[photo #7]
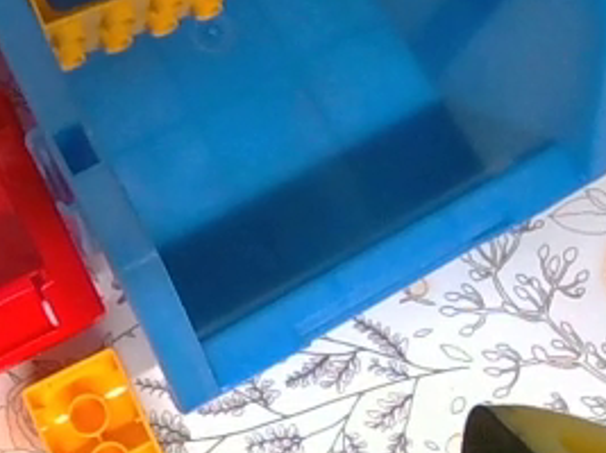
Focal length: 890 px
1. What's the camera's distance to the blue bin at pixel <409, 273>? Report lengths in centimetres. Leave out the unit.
26.4
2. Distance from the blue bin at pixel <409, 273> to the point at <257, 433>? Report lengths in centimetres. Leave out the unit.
8.3
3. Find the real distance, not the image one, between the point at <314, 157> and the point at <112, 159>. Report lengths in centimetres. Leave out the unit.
7.3
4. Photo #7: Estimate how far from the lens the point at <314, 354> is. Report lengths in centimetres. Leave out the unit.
31.2
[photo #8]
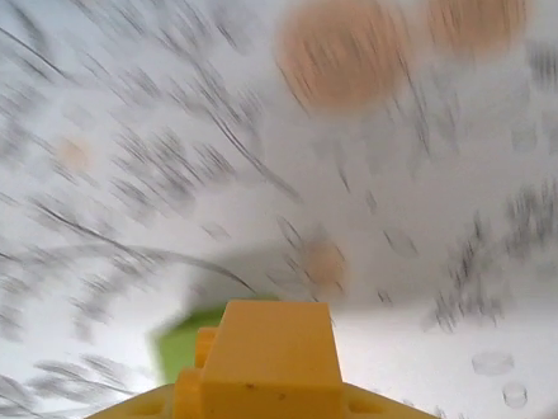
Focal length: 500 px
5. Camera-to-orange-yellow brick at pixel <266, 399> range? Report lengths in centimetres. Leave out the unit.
6.5
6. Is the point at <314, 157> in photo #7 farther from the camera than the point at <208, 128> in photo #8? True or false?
true
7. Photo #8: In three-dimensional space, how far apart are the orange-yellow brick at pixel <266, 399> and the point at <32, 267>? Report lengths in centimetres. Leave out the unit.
13.3
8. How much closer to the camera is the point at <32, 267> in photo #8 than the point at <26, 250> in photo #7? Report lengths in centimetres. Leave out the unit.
13.0
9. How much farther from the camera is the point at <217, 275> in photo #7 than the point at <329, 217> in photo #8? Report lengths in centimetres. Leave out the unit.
15.2
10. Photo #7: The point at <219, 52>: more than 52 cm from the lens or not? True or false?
false
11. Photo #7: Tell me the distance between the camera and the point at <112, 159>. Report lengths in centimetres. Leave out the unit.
31.0
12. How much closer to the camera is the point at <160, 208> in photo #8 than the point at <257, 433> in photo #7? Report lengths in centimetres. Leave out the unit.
14.2
